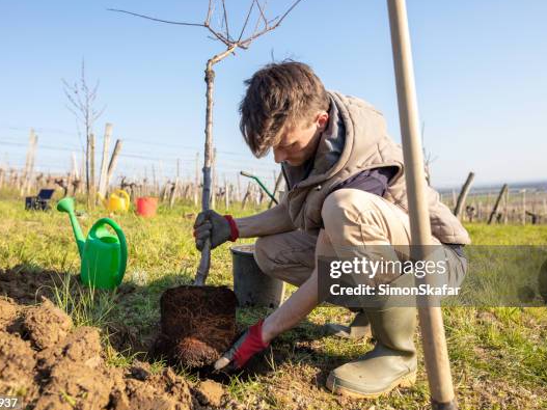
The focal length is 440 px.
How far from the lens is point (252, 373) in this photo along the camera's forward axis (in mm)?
1810

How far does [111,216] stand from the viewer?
7012 millimetres

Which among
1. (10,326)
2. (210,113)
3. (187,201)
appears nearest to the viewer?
(10,326)

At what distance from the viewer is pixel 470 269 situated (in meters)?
3.88

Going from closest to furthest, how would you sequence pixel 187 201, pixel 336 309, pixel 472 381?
pixel 472 381 → pixel 336 309 → pixel 187 201

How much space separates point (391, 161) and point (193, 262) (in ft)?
7.19

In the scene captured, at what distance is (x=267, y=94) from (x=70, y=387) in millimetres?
1165

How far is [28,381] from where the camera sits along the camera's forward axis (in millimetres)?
1290

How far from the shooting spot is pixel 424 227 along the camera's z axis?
46.3 inches

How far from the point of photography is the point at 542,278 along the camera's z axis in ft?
10.8

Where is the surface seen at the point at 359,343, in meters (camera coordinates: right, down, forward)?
(0.42, 0.68, 2.18)

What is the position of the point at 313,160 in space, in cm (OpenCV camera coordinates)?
(17, -19, 189)

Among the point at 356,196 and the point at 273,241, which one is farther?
the point at 273,241

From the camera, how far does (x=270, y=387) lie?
5.46 feet

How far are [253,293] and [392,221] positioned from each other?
112cm

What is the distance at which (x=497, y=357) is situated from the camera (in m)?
2.06

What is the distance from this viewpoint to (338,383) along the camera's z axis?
5.47ft

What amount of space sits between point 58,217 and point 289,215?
477 cm

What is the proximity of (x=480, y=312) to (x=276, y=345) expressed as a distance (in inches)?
54.5

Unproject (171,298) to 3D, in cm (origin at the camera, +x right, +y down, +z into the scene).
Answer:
(-43, 40, 187)

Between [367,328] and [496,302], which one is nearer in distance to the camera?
[367,328]

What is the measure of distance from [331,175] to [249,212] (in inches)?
384

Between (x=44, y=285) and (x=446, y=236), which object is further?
(x=44, y=285)
